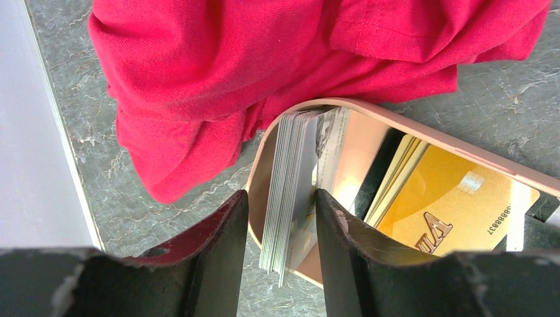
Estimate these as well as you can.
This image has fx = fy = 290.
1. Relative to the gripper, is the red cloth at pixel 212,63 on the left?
Yep.
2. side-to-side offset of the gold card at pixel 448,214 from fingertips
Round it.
Right: 9cm.
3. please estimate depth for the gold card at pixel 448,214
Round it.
15cm.
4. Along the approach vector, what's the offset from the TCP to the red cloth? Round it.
1cm.
